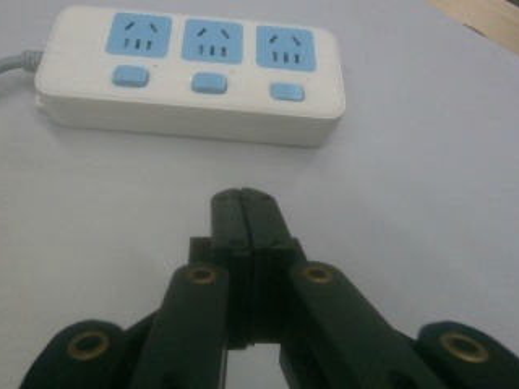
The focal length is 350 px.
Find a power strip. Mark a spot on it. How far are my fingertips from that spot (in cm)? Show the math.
Where the fingertips would meet: pixel (236, 214), depth ≈ 11.2 cm
Power strip: pixel (145, 72), depth ≈ 18.6 cm
Ahead = object depth - fingertip depth = 18.6 - 11.2 = 7.4 cm
Right of the fingertips ≈ -4.2 cm
Down from the fingertips ≈ -7.1 cm
Distance = sqrt(ahead^2 + right^2 + down^2) = sqrt(7.4^2 + (-4.2)^2 + (-7.1)^2) = 11.1 cm
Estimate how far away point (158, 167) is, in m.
0.198
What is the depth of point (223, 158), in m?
0.204
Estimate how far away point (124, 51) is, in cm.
19.5
